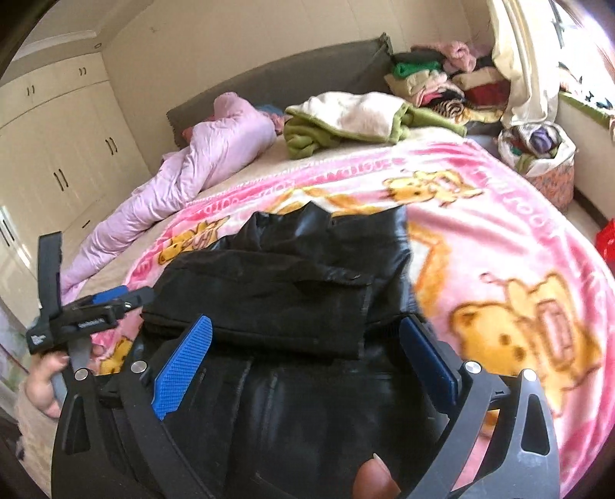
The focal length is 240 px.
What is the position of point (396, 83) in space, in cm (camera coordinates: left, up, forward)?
(-66.1, 122.8, 129.1)

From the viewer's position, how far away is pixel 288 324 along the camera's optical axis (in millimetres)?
247

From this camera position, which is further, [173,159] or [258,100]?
[258,100]

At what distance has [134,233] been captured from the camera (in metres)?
0.815

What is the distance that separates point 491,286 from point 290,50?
227.8cm

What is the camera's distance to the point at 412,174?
1.646ft

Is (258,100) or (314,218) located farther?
(258,100)

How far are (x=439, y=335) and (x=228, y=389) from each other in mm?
237

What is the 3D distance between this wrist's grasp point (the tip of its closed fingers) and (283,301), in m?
0.159

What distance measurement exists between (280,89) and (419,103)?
44.14 inches

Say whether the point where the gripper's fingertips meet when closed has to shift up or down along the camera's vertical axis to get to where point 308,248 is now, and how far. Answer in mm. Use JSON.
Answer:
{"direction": "up", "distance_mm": 42}

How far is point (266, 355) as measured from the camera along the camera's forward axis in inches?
9.85

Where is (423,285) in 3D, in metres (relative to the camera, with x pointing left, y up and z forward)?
(-0.150, -0.042, 0.272)

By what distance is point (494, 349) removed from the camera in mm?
167

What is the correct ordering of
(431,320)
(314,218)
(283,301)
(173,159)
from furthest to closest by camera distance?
(173,159)
(314,218)
(283,301)
(431,320)

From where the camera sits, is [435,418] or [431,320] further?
[431,320]

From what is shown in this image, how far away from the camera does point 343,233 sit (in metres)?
0.325

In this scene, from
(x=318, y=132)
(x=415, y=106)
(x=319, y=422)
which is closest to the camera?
(x=319, y=422)

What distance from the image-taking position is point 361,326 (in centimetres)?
21.5

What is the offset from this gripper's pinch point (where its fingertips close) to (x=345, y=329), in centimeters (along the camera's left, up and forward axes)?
(-3.8, -3.9, 9.1)

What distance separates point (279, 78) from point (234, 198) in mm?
1554

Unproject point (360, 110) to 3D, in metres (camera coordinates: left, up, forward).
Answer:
(-0.213, 0.555, 0.785)

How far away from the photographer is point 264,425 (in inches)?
7.22

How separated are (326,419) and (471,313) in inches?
7.50

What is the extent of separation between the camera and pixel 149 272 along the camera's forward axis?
0.530m

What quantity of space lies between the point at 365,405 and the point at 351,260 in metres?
0.174

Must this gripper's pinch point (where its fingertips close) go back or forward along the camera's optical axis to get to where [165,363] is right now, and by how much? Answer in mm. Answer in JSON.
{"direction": "back", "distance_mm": 58}
